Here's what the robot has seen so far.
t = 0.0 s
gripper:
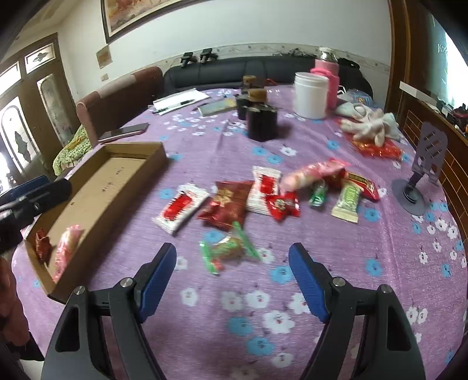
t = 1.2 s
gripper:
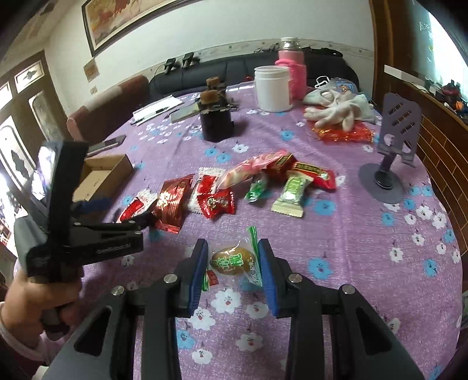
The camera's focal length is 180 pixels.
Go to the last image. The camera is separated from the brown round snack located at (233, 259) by 11.2 centimetres.
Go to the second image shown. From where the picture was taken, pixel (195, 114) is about 45.8 centimetres away.
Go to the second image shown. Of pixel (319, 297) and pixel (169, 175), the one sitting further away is pixel (169, 175).
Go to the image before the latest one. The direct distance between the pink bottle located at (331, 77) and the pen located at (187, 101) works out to 46.8 centimetres.
